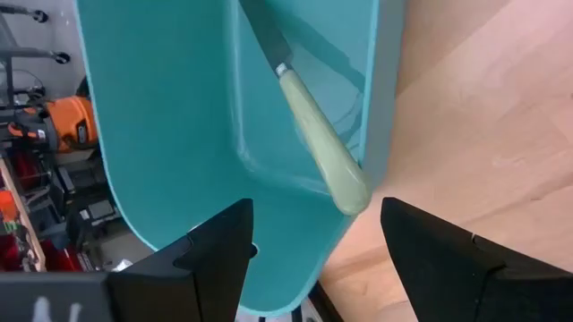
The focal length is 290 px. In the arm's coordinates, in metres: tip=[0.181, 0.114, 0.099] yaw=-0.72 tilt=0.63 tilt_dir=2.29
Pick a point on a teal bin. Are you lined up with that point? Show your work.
Teal bin: pixel (179, 116)
Where the gripper would land if lowered straight down: (347, 192)
Gap right in the picture ≈ -0.166 m
Gap up in the picture ≈ 0.022 m
Picture right, in the arm's axes = (cos(yaw), sin(yaw)) = (cos(-0.72), sin(-0.72)) = (0.752, -0.659)
Picture up, in the arm's axes = (-sin(yaw), cos(yaw)) = (0.659, 0.752)
Move = gap right × picture right + gap up × picture up = -0.166 × (0.752, -0.659) + 0.022 × (0.659, 0.752) = (-0.110, 0.126) m
New position = tip + move = (0.181, 0.114) + (-0.110, 0.126) = (0.071, 0.240) m
Distance to move = √((-0.110)² + 0.126²) = 0.167 m
Lined up (within 0.02 m)? 0.167 ≥ 0.02, so no
